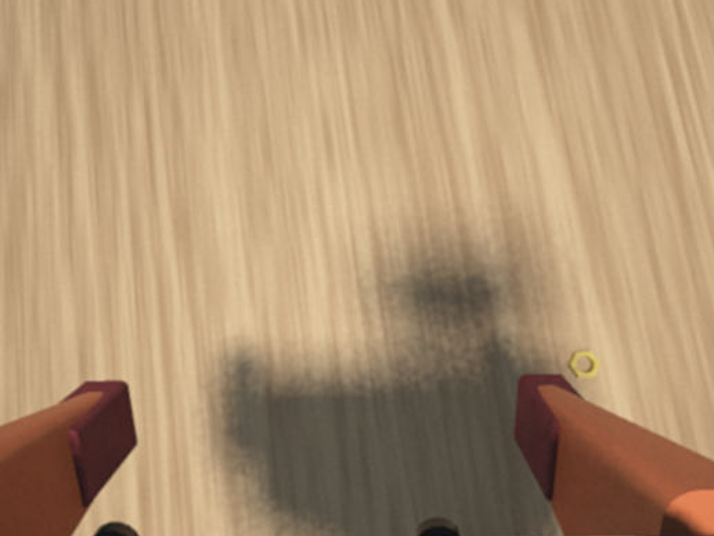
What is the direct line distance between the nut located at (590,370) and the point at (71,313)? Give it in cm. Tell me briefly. Looks like 22.9 centimetres.
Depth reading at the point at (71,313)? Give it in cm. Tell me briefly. Close to 22.2 centimetres.
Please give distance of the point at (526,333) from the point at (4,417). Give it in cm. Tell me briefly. Close to 23.9 centimetres.
